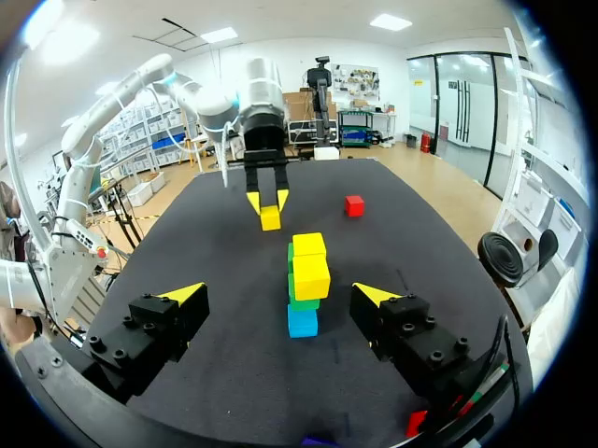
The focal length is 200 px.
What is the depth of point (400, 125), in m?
3.911
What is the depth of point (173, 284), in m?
0.263
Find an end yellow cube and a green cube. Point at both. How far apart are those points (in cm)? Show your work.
End yellow cube: pixel (306, 243), depth ≈ 19.3 cm
Green cube: pixel (297, 305), depth ≈ 18.7 cm
Offset across the image ≈ 6.5 cm
Depth offset = 19.3 - 18.7 = 0.6 cm
Total distance = √(offset across the image² + depth offset²) = √(6.5² + 0.6²) = 6.5 cm
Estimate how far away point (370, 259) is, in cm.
27.9
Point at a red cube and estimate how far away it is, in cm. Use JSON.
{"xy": [353, 203], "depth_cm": 36.7}
